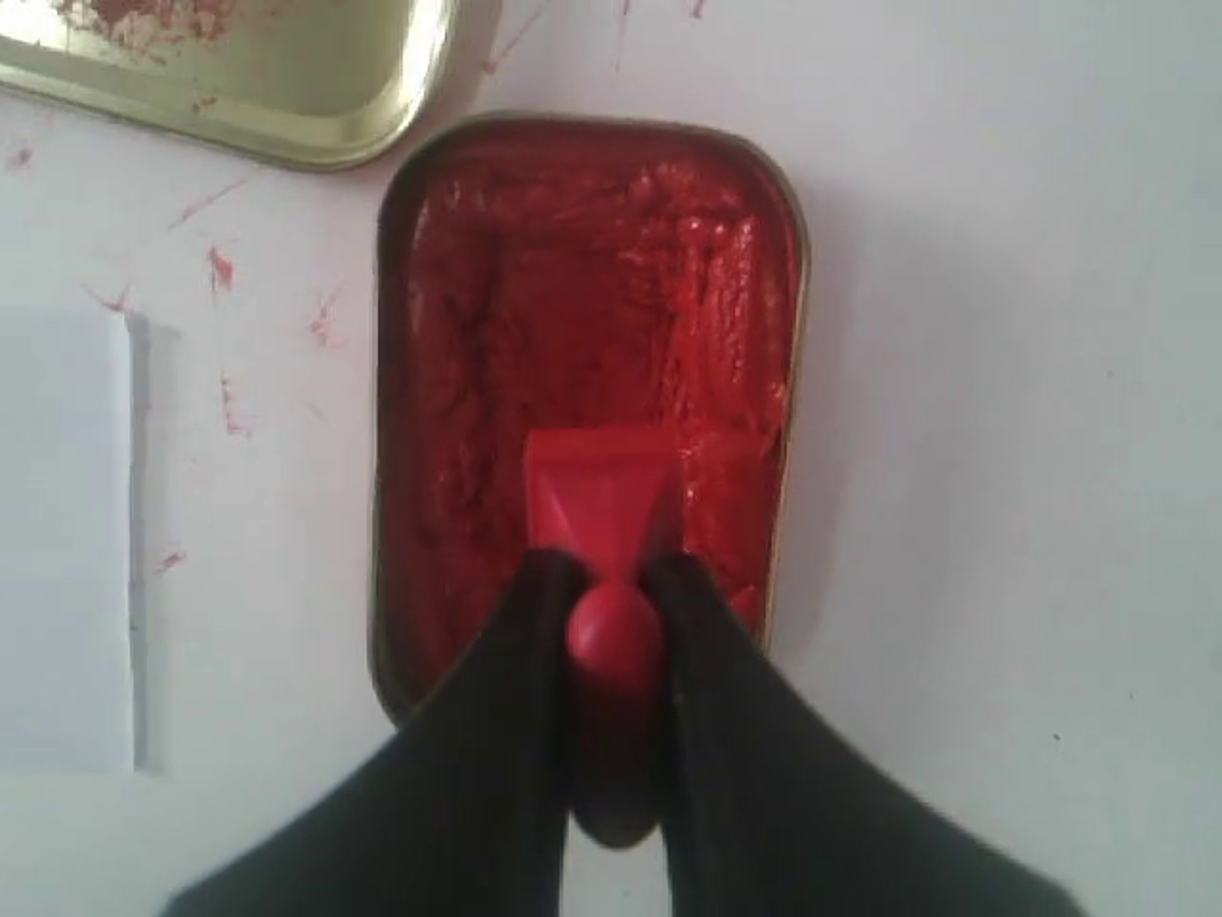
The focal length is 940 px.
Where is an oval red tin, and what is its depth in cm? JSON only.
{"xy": [575, 136], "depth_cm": 18.7}
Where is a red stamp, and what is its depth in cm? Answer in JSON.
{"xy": [598, 511], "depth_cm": 11.1}
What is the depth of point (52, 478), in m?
0.21
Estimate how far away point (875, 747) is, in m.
0.22
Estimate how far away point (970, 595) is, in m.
0.22
